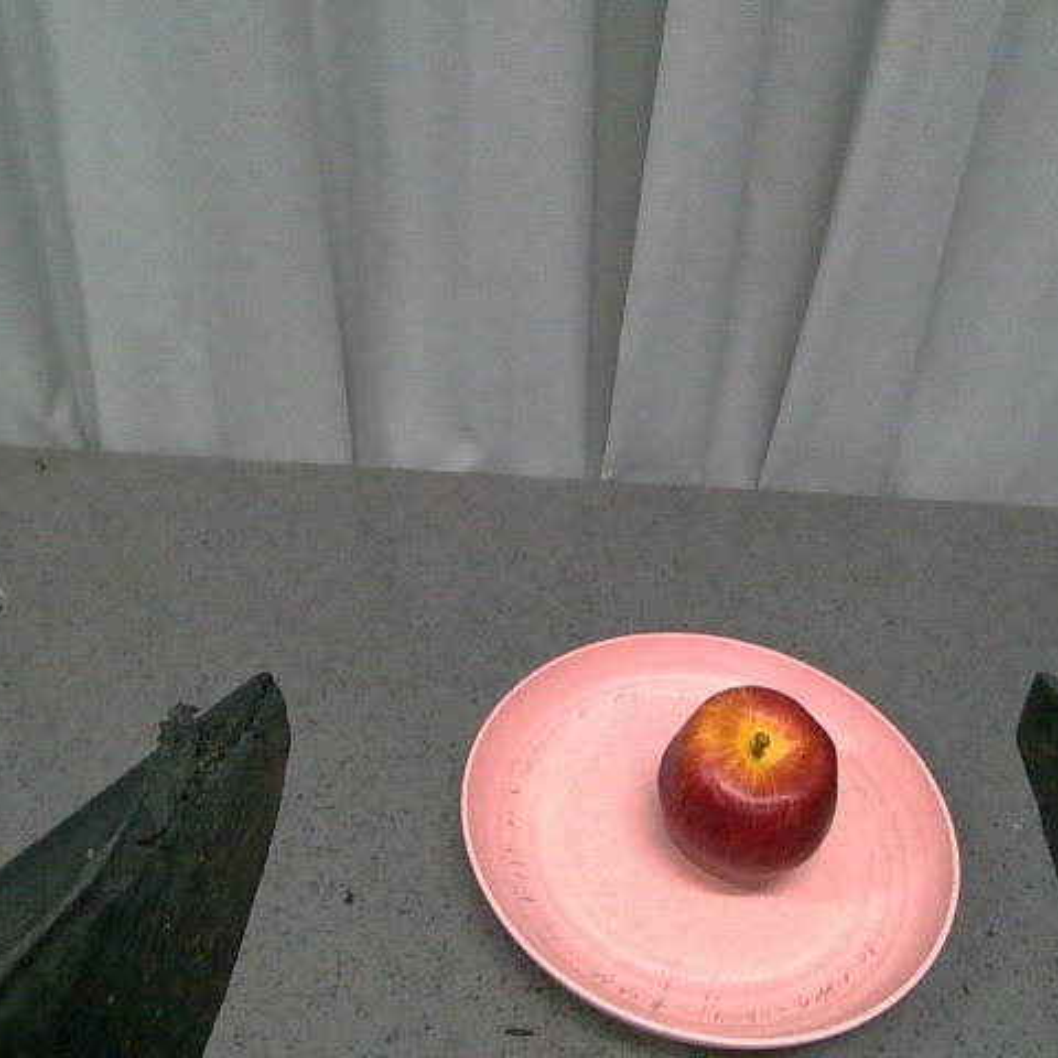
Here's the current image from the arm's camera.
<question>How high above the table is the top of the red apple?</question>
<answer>7.9cm</answer>
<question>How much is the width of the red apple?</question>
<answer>8.1cm</answer>
